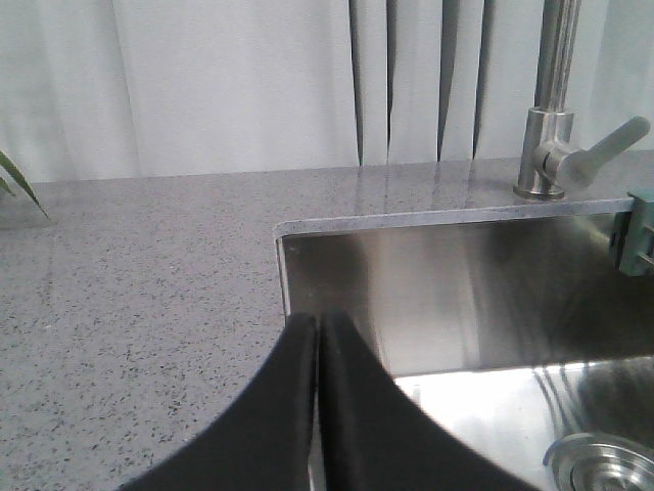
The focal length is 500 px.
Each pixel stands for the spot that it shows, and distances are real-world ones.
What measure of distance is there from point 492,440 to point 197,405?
1.153 feet

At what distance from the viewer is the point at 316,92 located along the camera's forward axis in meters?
0.631

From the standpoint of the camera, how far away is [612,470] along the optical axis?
0.468m

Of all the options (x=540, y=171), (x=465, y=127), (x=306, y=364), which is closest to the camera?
(x=306, y=364)

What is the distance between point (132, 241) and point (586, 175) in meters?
0.431

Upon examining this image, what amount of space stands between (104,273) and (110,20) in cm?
33.1

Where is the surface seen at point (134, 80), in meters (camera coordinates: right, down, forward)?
(-0.218, -0.177, 0.602)

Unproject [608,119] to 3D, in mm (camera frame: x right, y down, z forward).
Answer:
(402, -148, 689)

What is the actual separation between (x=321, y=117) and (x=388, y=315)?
0.877 feet

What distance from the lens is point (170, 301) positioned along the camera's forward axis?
36.7 cm

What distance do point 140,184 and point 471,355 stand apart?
17.51 inches

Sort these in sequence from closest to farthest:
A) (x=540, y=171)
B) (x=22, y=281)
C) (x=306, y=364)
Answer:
(x=306, y=364)
(x=22, y=281)
(x=540, y=171)

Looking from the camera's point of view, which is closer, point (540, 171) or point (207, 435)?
point (207, 435)

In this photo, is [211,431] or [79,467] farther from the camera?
[79,467]

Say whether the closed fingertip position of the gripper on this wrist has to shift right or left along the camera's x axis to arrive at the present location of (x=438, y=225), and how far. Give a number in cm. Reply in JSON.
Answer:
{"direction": "right", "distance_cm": 12.7}

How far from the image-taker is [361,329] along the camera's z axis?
1.806 feet

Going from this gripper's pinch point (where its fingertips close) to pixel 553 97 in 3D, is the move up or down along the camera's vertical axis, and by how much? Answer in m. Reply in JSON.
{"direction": "up", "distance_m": 0.161}

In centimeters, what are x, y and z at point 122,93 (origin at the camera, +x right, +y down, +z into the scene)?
(-23.6, -16.3, 61.1)

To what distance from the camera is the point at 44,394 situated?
27.6cm

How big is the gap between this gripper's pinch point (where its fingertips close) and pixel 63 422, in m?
0.199

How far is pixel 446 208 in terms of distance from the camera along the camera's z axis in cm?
52.2

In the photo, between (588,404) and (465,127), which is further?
(465,127)

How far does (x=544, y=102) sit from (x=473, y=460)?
1.720ft

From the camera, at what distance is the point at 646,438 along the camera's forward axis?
49.4cm

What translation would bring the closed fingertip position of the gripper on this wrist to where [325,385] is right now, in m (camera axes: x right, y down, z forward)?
(0.002, 0.002, -0.019)

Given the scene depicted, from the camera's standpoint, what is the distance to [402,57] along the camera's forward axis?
24.46 inches

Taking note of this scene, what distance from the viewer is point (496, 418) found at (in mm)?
522
